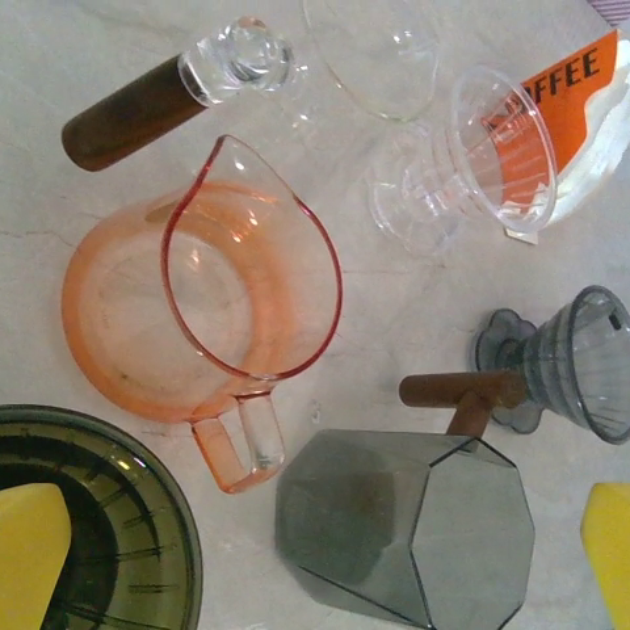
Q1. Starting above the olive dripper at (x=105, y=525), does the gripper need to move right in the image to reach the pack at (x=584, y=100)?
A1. yes

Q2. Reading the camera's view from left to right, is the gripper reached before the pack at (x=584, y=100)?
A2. yes

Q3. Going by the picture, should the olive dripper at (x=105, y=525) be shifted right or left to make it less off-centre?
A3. right

